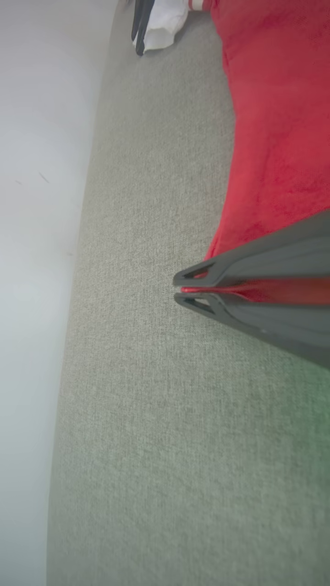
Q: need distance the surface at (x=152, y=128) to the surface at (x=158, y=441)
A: Approx. 258mm.
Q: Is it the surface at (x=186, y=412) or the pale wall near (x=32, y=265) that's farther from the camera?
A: The pale wall near (x=32, y=265).
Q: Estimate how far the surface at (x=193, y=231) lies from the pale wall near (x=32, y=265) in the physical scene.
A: Approx. 318mm.
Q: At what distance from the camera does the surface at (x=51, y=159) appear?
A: Approx. 399mm.
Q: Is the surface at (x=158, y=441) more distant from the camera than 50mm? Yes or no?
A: Yes.
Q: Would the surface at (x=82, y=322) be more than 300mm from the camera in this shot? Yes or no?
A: No.
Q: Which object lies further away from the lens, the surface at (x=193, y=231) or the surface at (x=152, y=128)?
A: The surface at (x=152, y=128).
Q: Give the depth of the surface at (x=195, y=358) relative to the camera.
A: Approx. 124mm.
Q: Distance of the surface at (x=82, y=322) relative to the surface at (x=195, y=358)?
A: Approx. 134mm.
